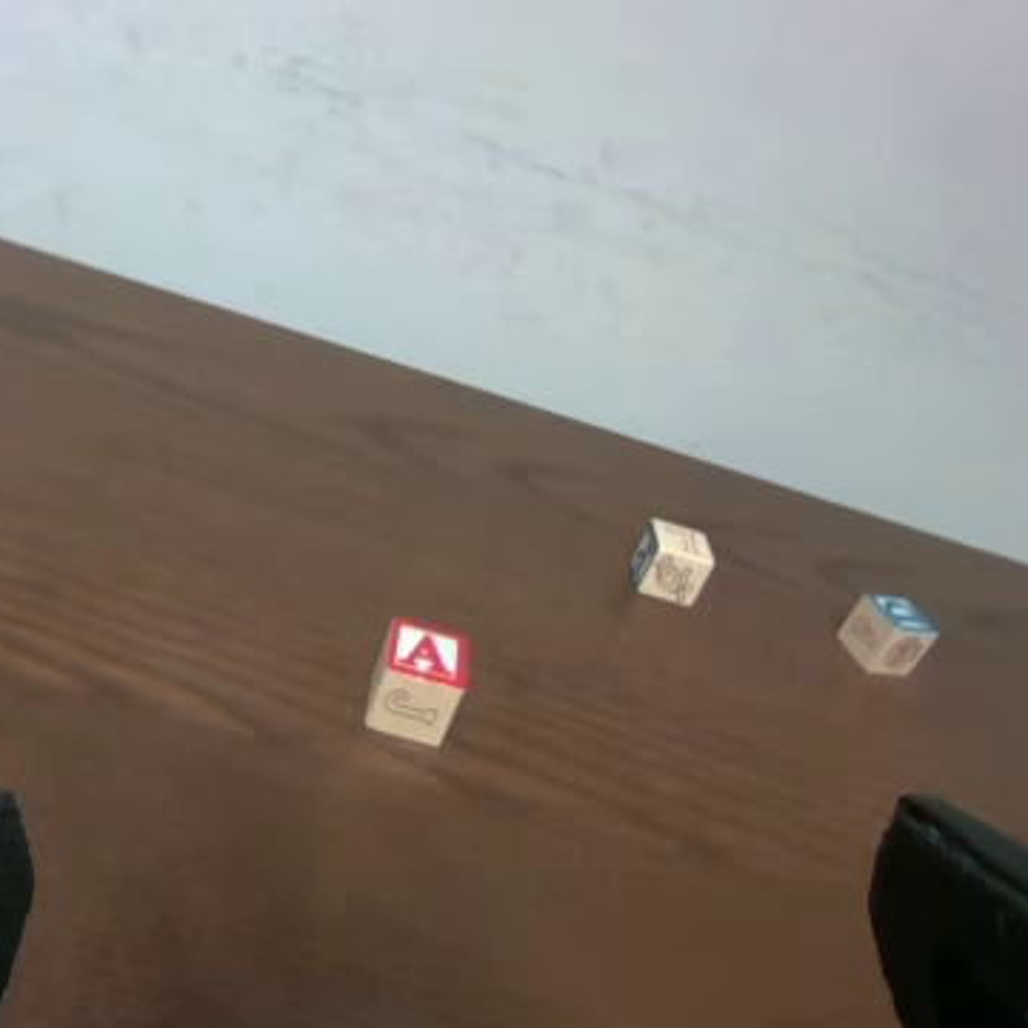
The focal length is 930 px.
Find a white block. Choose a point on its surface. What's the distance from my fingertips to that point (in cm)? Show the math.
Where the fingertips would meet: pixel (436, 842), depth ≈ 9.5 cm
White block: pixel (675, 558), depth ≈ 45.8 cm
Forward = object depth - fingertip depth = 45.8 - 9.5 = 36.3 cm
Right of the fingertips ≈ 11.4 cm
Down from the fingertips ≈ -1.2 cm
Straight-line distance = √(forward² + right² + down²) = √(36.3² + 11.4² + (-1.2)²) = 38.1 cm
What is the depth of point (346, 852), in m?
0.292
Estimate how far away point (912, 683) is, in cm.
48.1
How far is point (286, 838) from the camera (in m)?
0.289
